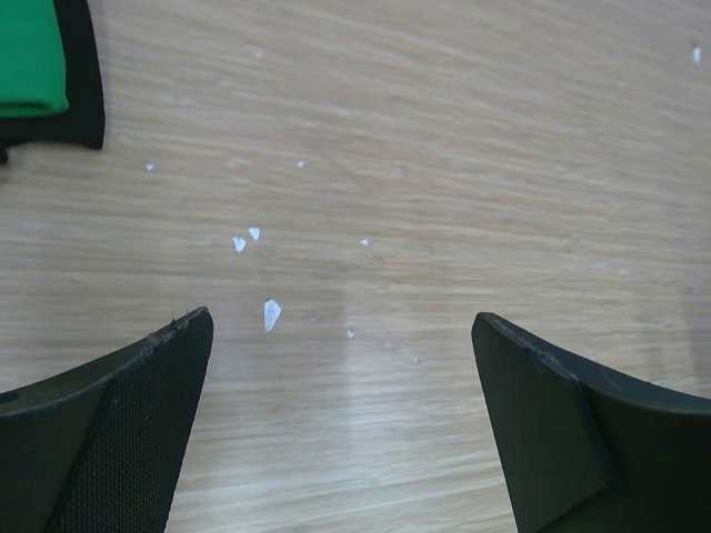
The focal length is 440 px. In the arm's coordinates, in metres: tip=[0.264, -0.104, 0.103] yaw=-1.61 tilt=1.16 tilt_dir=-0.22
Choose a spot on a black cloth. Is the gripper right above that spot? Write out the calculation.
Black cloth: pixel (80, 127)
Going straight down, the gripper lands at: (283, 343)
Offset right in the image ≈ -0.104 m
Offset up in the image ≈ 0.096 m
Image right, in the arm's axes = (cos(yaw), sin(yaw)) = (cos(-1.61), sin(-1.61)) = (-0.039, -0.999)
Image up, in the arm's axes = (-sin(yaw), cos(yaw)) = (0.999, -0.039)
Move = offset right * image right + offset up * image up = -0.104 * (-0.039, -0.999) + 0.096 * (0.999, -0.039) = (0.100, 0.100) m
New position = tip + move = (0.264, -0.104) + (0.100, 0.100) = (0.364, -0.004) m
Length of the move = sqrt(0.100^2 + 0.100^2) = 0.141 m
Lined up (within 0.02 m)? 0.141 >= 0.02, so no
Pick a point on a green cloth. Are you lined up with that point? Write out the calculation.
Green cloth: pixel (33, 72)
Going straight down, the gripper lands at: (283, 343)
Offset right in the image ≈ -0.115 m
Offset up in the image ≈ 0.100 m
Image right, in the arm's axes = (cos(yaw), sin(yaw)) = (cos(-1.61), sin(-1.61)) = (-0.039, -0.999)
Image up, in the arm's axes = (-sin(yaw), cos(yaw)) = (0.999, -0.039)
Move = offset right * image right + offset up * image up = -0.115 * (-0.039, -0.999) + 0.100 * (0.999, -0.039) = (0.104, 0.111) m
New position = tip + move = (0.264, -0.104) + (0.104, 0.111) = (0.368, 0.007) m
Length of the move = sqrt(0.104^2 + 0.111^2) = 0.152 m
Lined up (within 0.02 m)? 0.152 >= 0.02, so no
